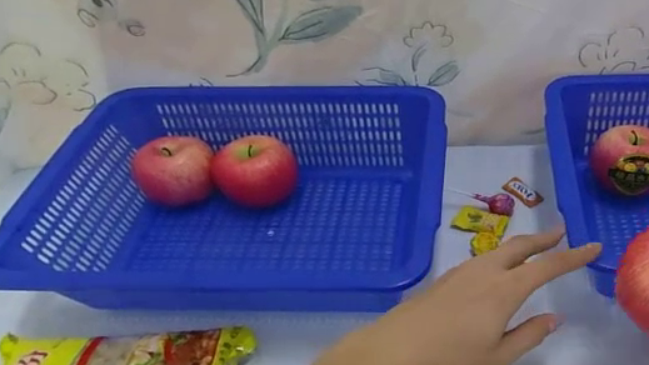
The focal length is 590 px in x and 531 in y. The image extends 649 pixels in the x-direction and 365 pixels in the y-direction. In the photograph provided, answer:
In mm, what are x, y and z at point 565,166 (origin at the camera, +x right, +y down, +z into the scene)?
(200, -16, 462)

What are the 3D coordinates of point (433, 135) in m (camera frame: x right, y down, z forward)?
(0.100, -0.049, 0.532)

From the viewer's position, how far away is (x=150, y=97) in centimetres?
67.0

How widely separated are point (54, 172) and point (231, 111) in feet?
0.569

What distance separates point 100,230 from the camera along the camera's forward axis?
60.8 centimetres

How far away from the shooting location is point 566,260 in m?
0.360

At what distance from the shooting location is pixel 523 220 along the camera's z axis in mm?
563

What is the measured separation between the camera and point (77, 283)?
1.913ft

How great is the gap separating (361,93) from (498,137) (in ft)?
0.540

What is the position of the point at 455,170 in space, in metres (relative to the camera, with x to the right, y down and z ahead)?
(0.144, -0.015, 0.637)

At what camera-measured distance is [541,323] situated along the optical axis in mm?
387

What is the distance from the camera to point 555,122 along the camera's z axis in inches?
20.26

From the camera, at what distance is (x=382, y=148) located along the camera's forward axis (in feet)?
2.093

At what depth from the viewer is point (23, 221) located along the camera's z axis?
0.543 m
